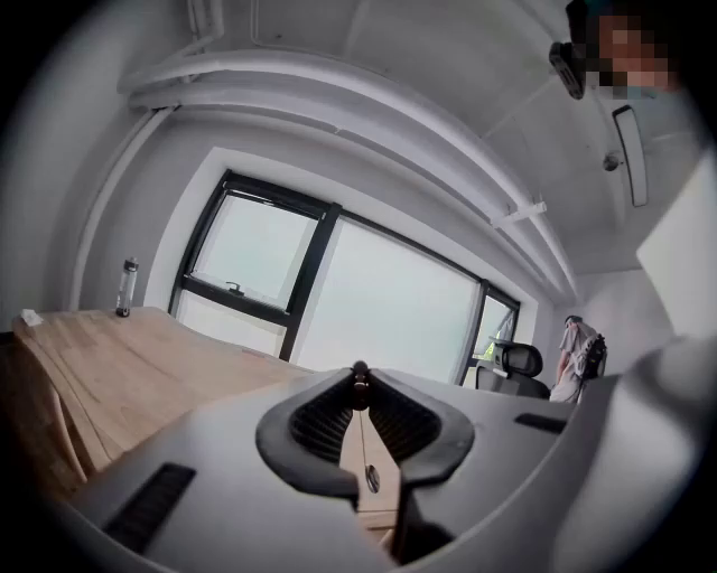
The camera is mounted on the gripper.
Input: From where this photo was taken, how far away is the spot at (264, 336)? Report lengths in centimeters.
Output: 108.1 cm.
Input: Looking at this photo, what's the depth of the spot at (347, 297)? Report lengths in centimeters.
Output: 127.6 cm.
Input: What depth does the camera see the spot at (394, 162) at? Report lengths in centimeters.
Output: 93.5 cm.
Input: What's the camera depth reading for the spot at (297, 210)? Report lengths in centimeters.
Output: 114.0 cm.
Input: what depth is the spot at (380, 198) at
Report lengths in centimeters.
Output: 100.2 cm.
